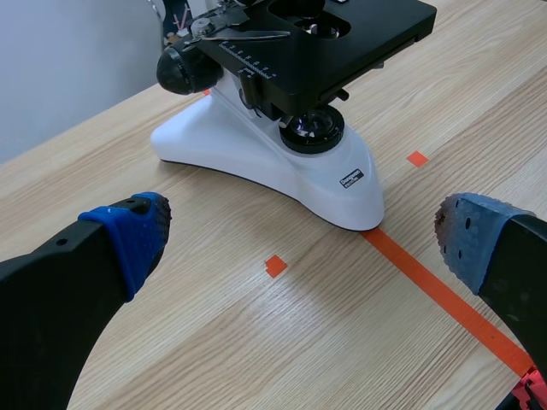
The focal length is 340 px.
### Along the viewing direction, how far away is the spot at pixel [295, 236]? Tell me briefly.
Depth: 35.8 cm.

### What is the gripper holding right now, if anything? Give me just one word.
Nothing

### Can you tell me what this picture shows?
A black and white microscope stands on a light wood-grain surface marked with orange tape, with two dark gripper fingers with blue coverings reaching in from the sides.

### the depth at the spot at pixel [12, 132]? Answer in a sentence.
It's roughly 110.7 cm from the lens.

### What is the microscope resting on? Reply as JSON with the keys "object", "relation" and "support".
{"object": "microscope", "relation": "on", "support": "wooden table"}

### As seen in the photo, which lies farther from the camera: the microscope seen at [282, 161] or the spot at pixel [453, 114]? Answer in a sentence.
The spot at pixel [453, 114] is further away.

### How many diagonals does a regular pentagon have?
A regular pentagon has five diagonals.

